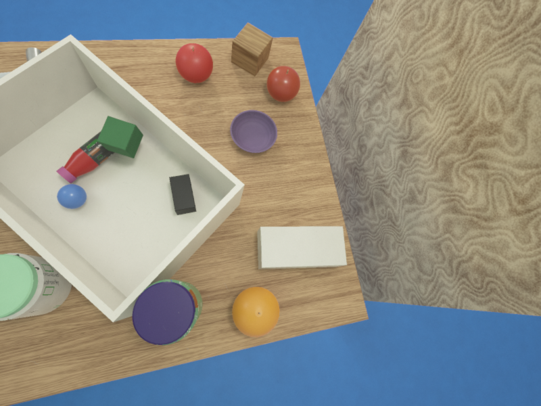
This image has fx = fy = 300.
How do the bowl located at <253, 131> and the jar located at <166, 311> compare, which is closer to the camera?
A: the bowl
B: the jar
B

From where this photo was taken, how far away is the box located at <182, 194>?
A: 1013mm
B: 532mm
B

Which sits further from the lens, the surface at <50, 37> or the ball located at <72, 196>?
A: the ball located at <72, 196>
B: the surface at <50, 37>
B

Of the surface at <144, 323> and the surface at <130, 204>, which one is farther from the camera?
A: the surface at <130, 204>
B: the surface at <144, 323>
A

